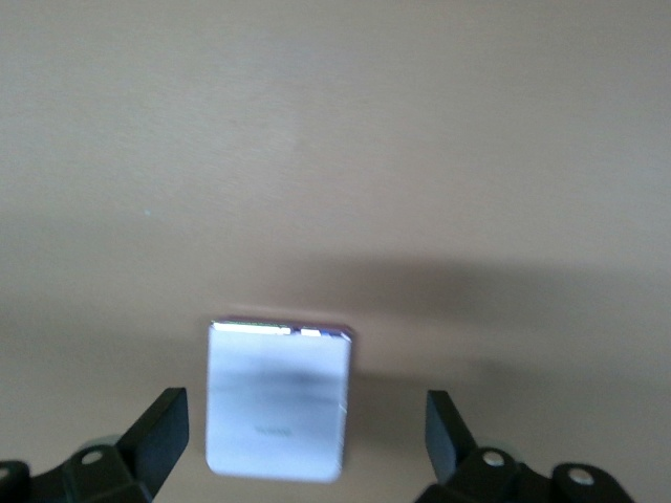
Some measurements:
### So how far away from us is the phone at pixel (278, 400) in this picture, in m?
It's about 0.216m away.

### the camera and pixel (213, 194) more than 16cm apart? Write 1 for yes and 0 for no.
1

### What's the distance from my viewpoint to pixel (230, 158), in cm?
Pixel (230, 158) sits about 21.7cm away.

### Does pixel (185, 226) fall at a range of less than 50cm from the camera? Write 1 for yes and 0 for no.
1

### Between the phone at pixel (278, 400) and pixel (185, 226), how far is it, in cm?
That's roughly 10.7cm.

